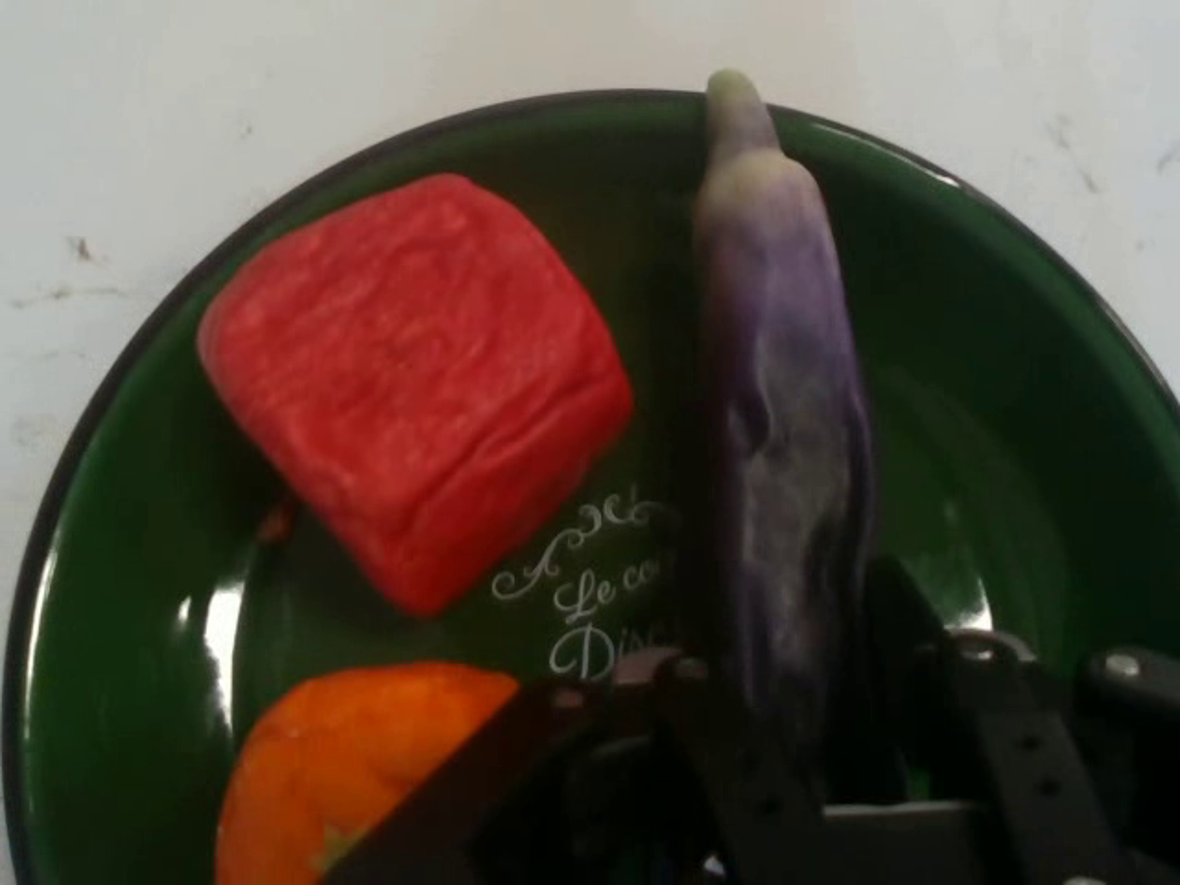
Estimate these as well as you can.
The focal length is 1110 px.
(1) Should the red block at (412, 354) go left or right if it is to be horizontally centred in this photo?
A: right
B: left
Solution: A
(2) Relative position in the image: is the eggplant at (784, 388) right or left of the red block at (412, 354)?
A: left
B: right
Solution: B
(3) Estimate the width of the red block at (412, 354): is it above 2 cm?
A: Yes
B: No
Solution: A
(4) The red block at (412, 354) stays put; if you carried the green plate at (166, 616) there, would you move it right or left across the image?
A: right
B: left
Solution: A
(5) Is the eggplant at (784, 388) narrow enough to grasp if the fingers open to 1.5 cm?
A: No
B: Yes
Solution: A
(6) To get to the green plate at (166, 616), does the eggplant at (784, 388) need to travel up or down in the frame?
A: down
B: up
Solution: A
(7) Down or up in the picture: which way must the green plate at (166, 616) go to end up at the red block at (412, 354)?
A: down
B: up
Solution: B
